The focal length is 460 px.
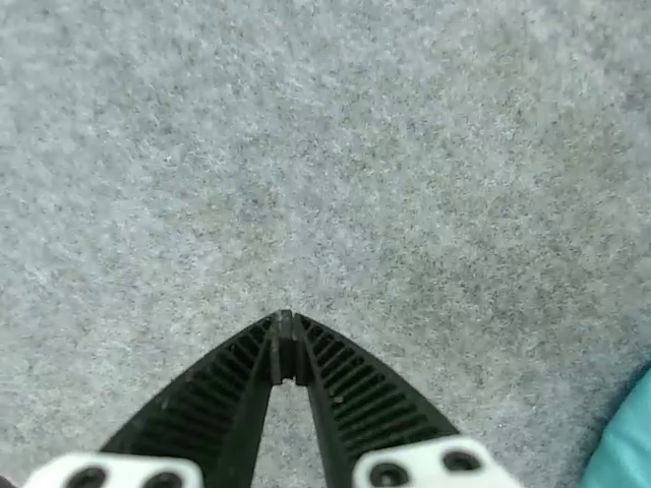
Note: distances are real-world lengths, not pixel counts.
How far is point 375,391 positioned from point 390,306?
3.77 inches

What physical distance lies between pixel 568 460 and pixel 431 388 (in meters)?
0.067

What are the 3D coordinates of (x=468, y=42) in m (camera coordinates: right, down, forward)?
(0.056, -0.072, 0.170)

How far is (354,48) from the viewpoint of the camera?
17.3 cm

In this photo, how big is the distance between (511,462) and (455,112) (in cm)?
14.9

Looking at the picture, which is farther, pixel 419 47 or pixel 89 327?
pixel 89 327

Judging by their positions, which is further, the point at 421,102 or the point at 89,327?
the point at 89,327

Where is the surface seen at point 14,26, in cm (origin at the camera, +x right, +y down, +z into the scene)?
(-11.5, -8.1, 17.7)

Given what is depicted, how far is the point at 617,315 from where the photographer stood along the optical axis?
186mm

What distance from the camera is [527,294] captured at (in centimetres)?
18.7

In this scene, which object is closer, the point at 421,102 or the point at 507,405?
the point at 421,102

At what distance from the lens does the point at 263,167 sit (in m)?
0.182

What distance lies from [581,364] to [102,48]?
8.95 inches

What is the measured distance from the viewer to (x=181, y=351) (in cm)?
19.9

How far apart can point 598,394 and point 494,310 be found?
0.057 m

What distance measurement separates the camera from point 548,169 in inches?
6.98

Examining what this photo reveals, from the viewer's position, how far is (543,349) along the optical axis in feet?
0.624

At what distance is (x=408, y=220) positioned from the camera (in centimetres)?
18.3

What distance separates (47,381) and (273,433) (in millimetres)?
101

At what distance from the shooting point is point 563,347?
0.622 ft

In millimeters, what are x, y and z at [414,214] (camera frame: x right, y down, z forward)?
(40, -10, 183)
